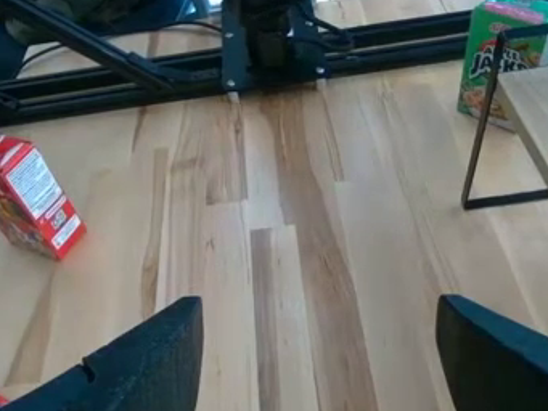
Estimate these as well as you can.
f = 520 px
Q: How far does the camera sit from point (13, 98)? [inches]
A: Estimated at 26.2 in.
Q: How far does the camera sit from point (539, 389)? [inches]
A: Estimated at 2.7 in.
Q: How far does the camera sit from point (317, 47)? [inches]
A: Estimated at 25.2 in.
Q: How far does the camera sit from point (229, 199)? [inches]
A: Estimated at 21.1 in.
Q: How far does the camera sit from point (2, 323)? [inches]
A: Estimated at 18.5 in.
Q: How far does the camera sit from point (452, 89)? [inches]
A: Estimated at 23.9 in.
Q: What's the depth to point (359, 254)? [inches]
A: Maybe 18.6 in.
